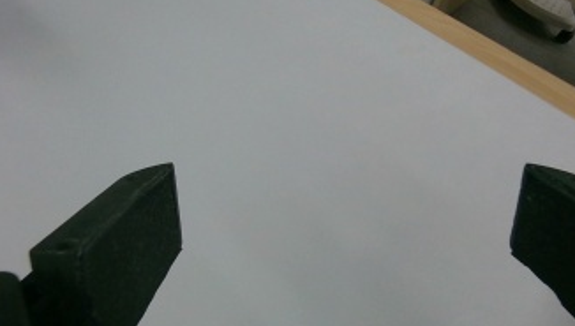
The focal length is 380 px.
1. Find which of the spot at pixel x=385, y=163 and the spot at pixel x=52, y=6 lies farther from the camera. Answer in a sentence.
As for the spot at pixel x=385, y=163 and the spot at pixel x=52, y=6, the farther away is the spot at pixel x=52, y=6.
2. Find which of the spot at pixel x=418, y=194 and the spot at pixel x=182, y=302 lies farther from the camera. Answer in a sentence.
As for the spot at pixel x=418, y=194 and the spot at pixel x=182, y=302, the farther away is the spot at pixel x=418, y=194.
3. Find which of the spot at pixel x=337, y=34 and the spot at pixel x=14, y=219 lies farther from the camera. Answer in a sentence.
As for the spot at pixel x=337, y=34 and the spot at pixel x=14, y=219, the farther away is the spot at pixel x=337, y=34.
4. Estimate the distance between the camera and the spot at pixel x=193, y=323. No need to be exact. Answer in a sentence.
The range from the camera to the spot at pixel x=193, y=323 is 8in.
